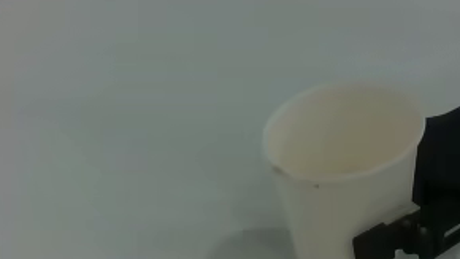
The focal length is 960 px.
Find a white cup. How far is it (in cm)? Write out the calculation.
Position in the image: (341, 140)
Edges: (276, 185), (411, 185)
Span in the image = 411 - 276 = 135 px
Actual span ≈ 6.2 cm
Depth = focal length × actual span / span in the image = 960 × 6.2 / 135 = 44.1 cm
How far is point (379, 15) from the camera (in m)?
0.810
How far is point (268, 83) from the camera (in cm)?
69.0
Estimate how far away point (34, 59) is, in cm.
70.2
